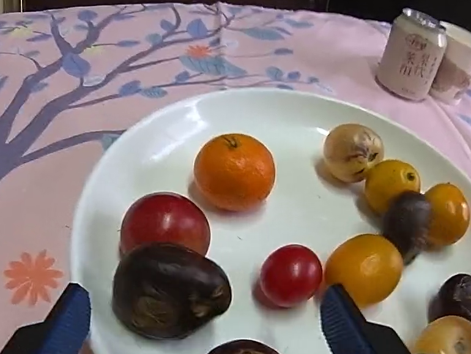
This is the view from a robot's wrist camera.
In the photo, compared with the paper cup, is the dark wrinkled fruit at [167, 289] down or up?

down

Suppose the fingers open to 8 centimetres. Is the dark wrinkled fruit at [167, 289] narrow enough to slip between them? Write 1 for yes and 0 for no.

1

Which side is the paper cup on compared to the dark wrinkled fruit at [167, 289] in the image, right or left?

right

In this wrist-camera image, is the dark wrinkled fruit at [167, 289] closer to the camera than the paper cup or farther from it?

closer

